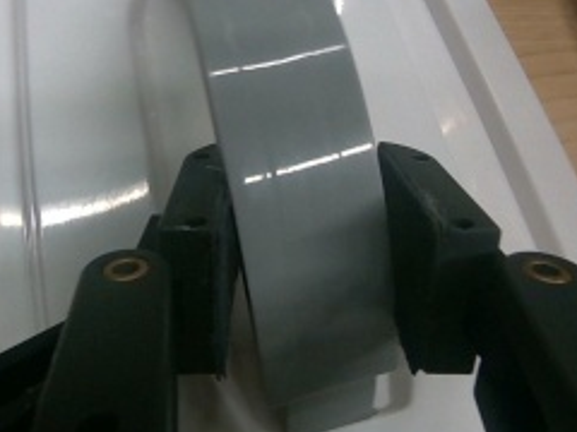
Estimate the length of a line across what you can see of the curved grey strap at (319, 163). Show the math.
Actual size ≈ 2.4 cm
Edge pixels: (228, 184), (374, 152)
Size in the image = √((374 - 228)² + (184 - 152)²) = 149 px
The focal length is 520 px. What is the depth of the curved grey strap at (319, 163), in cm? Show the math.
Depth = focal length × actual size / size in the image = 520 × 2.4 / 149 = 8.4 cm
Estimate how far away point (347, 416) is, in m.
0.095
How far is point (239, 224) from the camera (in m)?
0.079
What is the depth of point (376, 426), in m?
0.106
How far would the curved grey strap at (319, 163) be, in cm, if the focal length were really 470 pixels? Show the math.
Depth = focal length × actual size / size in the image = 470 × 2.4 / 149 = 7.6 cm
